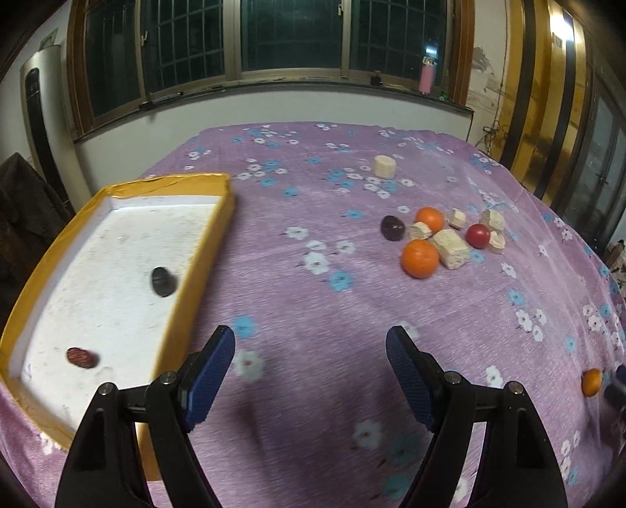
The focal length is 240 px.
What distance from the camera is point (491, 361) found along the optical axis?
0.142 metres

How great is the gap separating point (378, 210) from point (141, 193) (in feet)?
1.058

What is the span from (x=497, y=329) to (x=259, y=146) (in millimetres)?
480

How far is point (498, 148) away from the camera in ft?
3.337

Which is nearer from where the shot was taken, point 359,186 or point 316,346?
point 316,346

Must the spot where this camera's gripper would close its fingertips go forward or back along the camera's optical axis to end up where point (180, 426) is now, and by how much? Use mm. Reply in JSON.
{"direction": "back", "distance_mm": 81}

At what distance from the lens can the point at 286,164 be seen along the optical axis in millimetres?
377

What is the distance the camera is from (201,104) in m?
1.009

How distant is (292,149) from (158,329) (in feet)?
1.290

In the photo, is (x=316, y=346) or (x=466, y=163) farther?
(x=466, y=163)

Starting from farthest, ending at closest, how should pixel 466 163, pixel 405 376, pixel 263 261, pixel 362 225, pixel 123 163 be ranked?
pixel 123 163 > pixel 466 163 > pixel 362 225 > pixel 263 261 > pixel 405 376

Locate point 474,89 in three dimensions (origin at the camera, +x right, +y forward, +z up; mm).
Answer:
(930, 850, 990)

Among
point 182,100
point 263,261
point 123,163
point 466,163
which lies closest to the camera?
point 263,261

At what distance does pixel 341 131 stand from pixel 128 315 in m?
0.583

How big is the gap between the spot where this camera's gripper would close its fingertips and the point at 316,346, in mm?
38

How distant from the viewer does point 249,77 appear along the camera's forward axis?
100.8 centimetres

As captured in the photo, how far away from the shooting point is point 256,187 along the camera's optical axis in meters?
0.319

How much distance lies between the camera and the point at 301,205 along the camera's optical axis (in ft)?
0.932

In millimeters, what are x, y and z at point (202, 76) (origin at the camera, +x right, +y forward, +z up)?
(-664, 1032, 1157)

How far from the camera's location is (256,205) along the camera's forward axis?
11.28 inches

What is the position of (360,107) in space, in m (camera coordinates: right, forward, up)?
(0.259, 1.045, 0.817)

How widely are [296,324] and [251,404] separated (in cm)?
6.7

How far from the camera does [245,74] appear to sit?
995 mm

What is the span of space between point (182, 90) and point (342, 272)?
1.559 meters

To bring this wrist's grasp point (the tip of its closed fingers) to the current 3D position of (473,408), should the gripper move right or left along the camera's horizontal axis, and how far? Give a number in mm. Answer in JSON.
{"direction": "right", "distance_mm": 51}

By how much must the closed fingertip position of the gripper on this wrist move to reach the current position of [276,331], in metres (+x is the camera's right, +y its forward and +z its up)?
(-0.025, 0.038, -0.014)

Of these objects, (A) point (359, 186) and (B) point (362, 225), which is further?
(A) point (359, 186)
